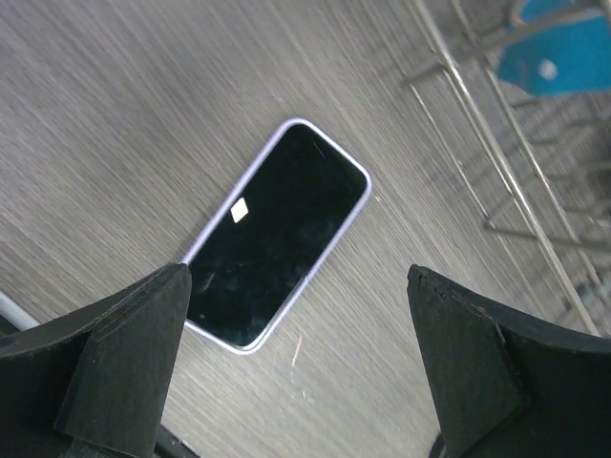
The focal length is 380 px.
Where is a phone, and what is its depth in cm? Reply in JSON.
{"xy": [281, 221], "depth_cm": 24.5}
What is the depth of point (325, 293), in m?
0.27
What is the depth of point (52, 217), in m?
0.22
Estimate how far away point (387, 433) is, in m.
0.30
